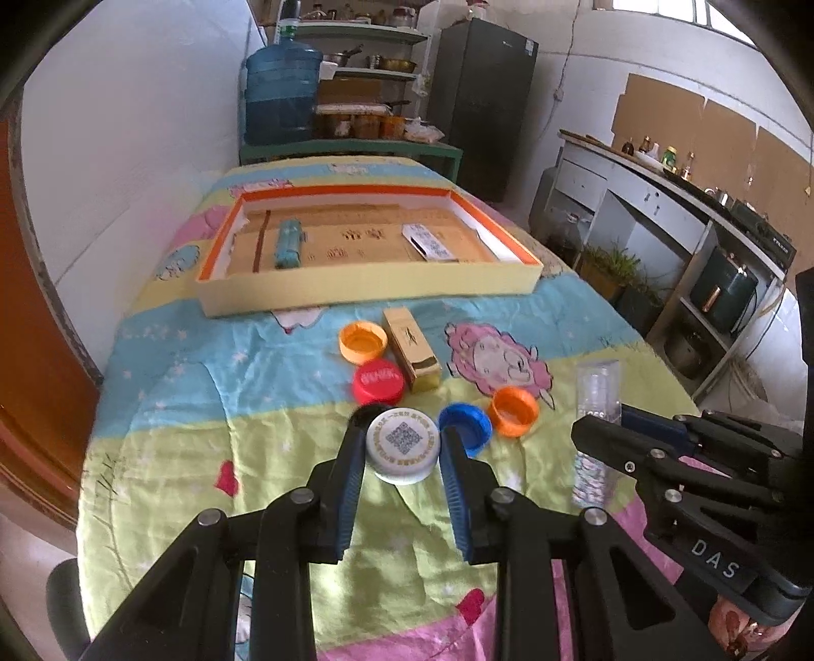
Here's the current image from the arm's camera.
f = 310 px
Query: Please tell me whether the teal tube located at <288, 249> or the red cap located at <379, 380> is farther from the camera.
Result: The teal tube
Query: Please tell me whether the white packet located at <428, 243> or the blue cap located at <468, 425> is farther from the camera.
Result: The white packet
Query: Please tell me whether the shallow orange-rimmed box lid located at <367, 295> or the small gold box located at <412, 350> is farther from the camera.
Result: The shallow orange-rimmed box lid
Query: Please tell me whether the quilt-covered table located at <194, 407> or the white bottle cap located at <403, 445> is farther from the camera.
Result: The quilt-covered table
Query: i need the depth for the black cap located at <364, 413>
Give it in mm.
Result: 160 mm
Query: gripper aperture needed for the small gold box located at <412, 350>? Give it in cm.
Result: 2.2 cm
